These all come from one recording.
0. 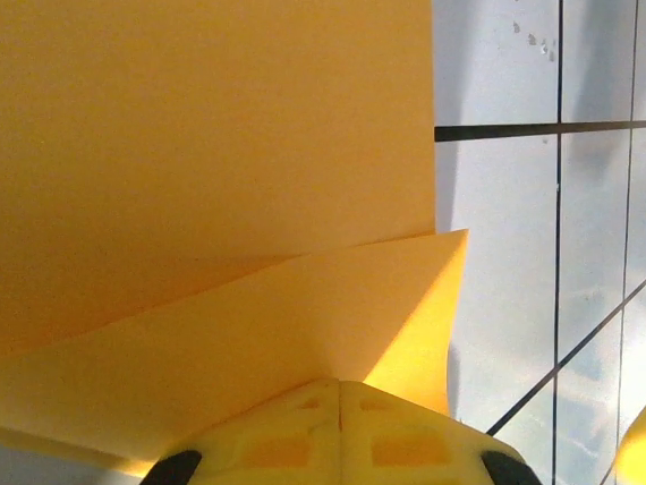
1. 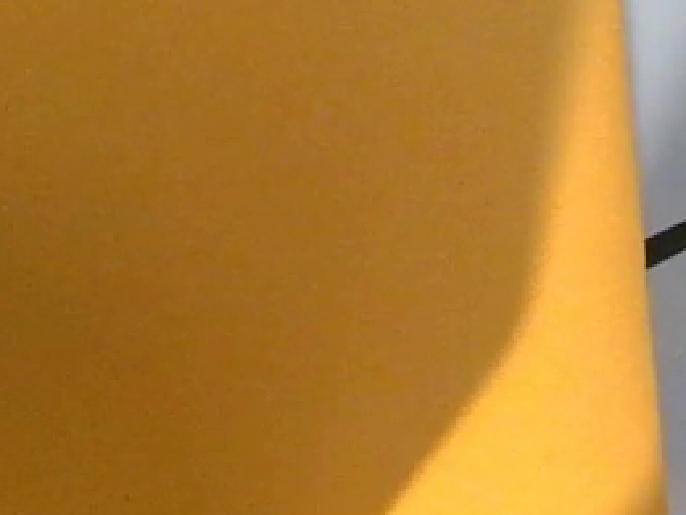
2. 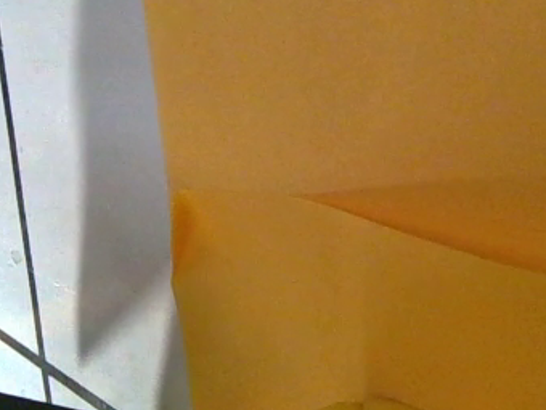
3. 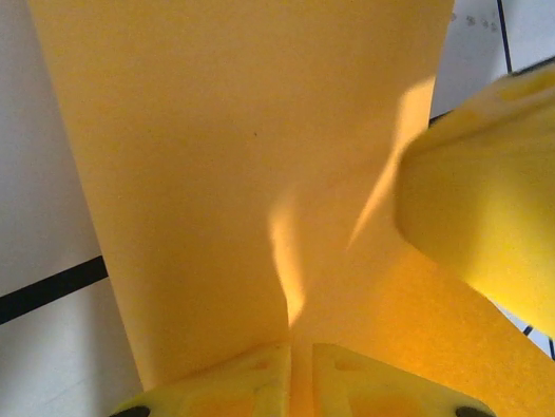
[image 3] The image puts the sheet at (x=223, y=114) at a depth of 80 millimetres.
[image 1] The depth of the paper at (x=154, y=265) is 82 millimetres.
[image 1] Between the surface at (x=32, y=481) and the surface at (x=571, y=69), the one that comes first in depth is the surface at (x=32, y=481).
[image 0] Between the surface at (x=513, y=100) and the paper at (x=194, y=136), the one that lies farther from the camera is the surface at (x=513, y=100).
